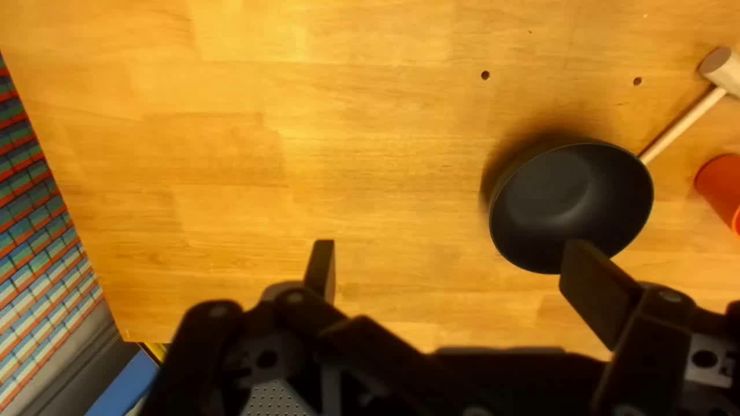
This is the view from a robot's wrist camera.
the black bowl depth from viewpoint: 0.52 m.
